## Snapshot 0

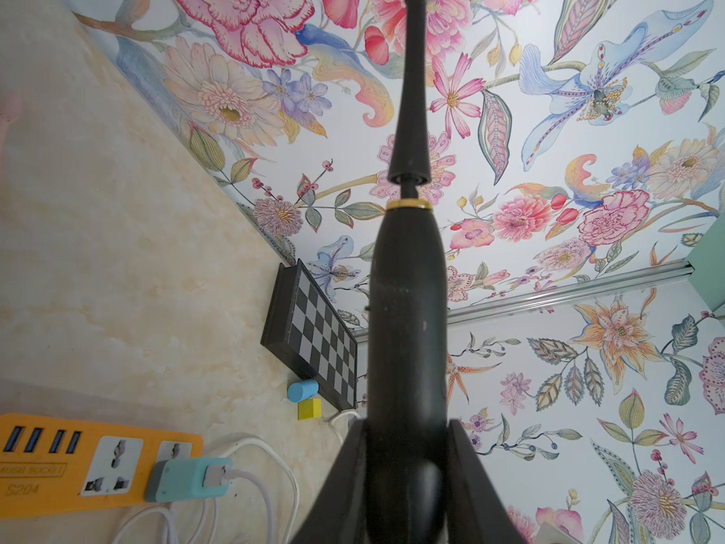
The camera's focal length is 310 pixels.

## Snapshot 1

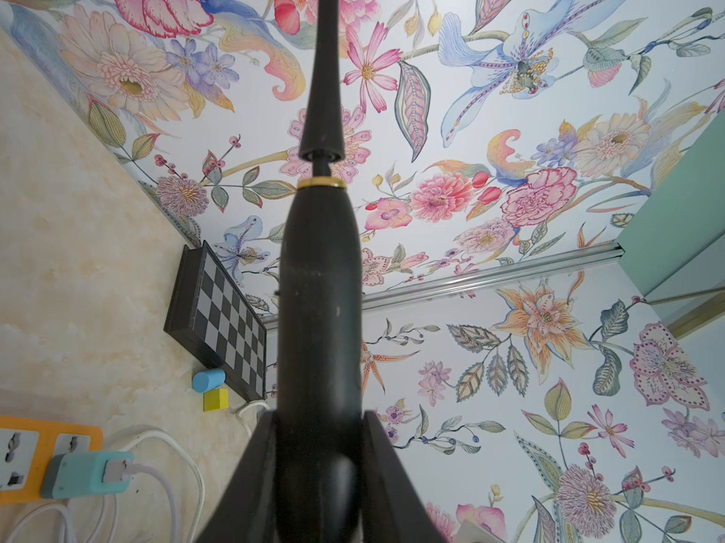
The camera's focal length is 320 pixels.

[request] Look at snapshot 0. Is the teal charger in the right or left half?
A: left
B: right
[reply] A
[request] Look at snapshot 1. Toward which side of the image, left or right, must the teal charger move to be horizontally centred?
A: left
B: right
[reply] B
